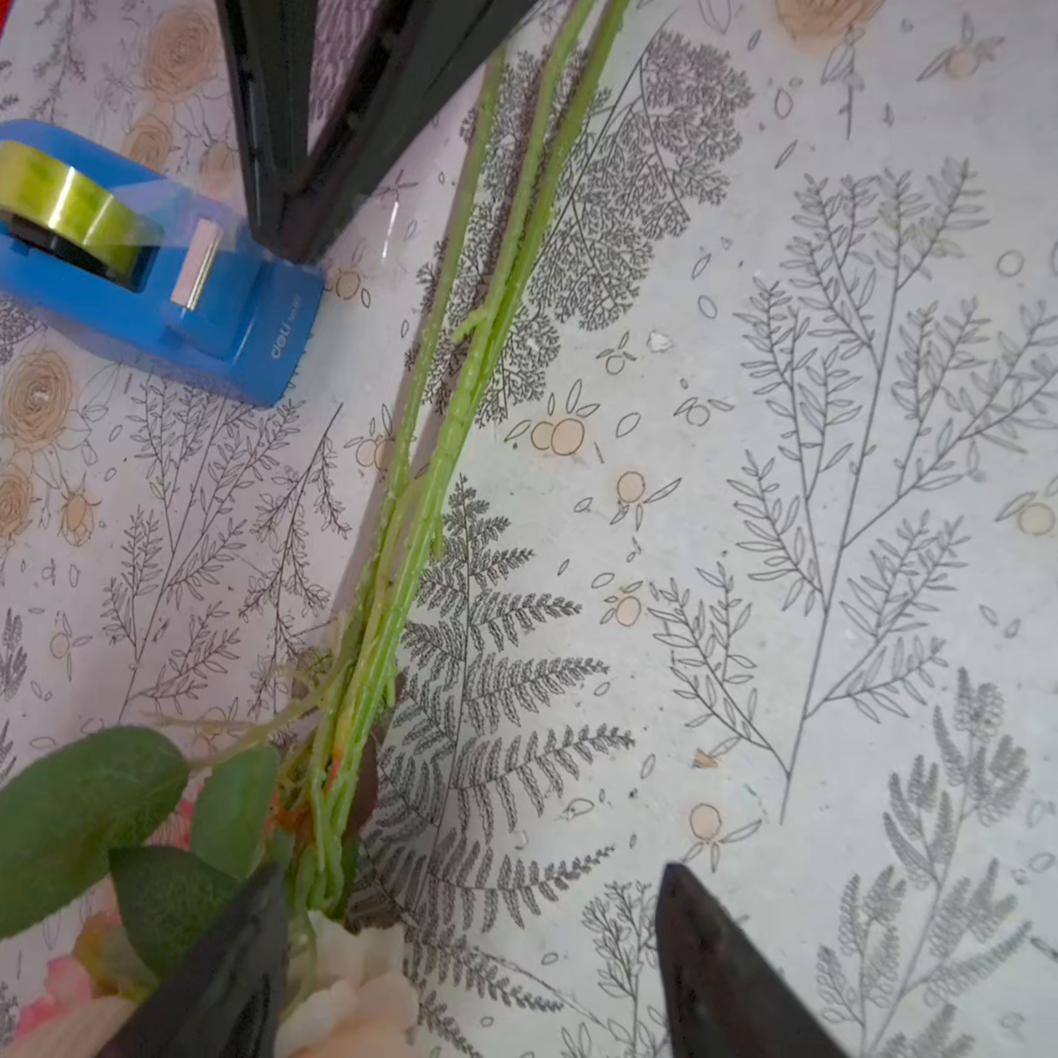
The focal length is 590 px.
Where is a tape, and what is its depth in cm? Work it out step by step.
Position in the image: (63, 208)
Edges: (49, 253), (87, 176)
Size in the image = sqrt((87 - 49)^2 + (253 - 176)^2) = 86 px
Real size: about 2.5 cm
Depth = focal length * real size / size in the image = 590 * 2.5 / 86 = 17.2 cm
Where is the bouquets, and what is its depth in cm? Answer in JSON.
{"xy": [434, 457], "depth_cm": 17.1}
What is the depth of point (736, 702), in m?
0.16
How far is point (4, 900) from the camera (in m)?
0.11
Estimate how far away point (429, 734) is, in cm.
18.0
